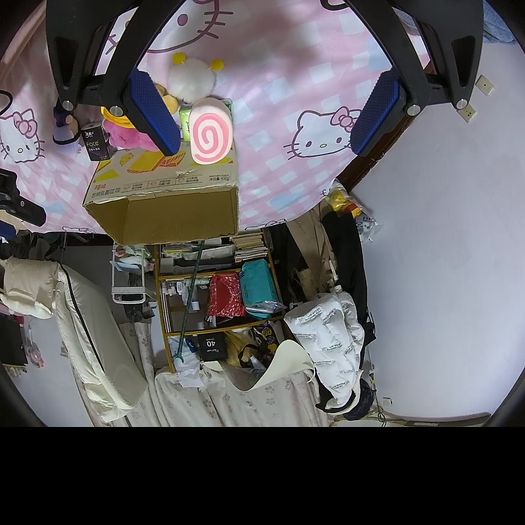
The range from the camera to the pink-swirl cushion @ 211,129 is 22 centimeters.
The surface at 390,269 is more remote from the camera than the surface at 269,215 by 41 centimeters.
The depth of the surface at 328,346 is 74 centimeters.
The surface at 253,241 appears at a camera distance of 122 centimeters.
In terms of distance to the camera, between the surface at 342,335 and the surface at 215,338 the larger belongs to the surface at 215,338.
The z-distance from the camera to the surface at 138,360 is 81 centimeters.
